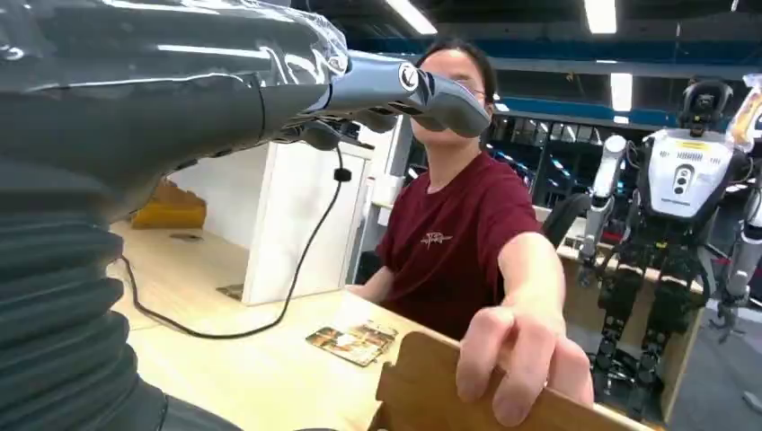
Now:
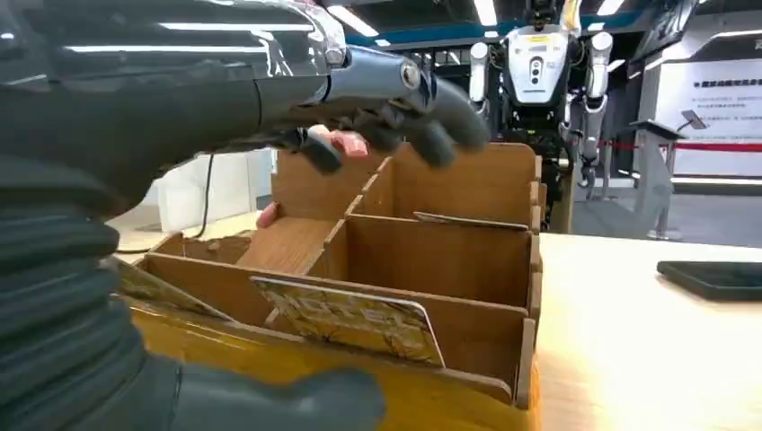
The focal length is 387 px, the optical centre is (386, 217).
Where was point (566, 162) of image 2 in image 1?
[700, 288]
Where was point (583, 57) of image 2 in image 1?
[749, 176]
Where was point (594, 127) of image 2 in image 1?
[748, 261]
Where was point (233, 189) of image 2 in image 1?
[327, 264]
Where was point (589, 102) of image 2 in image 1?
[748, 230]
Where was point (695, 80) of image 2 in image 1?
out of view
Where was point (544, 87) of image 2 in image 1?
[690, 200]
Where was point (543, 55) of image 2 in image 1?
[695, 164]
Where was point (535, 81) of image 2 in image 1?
[678, 191]
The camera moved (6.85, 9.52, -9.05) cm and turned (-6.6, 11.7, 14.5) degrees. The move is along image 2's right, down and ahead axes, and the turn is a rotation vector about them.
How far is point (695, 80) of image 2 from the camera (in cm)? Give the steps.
Match in image 1: out of view, so can't triangulate
Depth by eye ≈ 493.7 cm
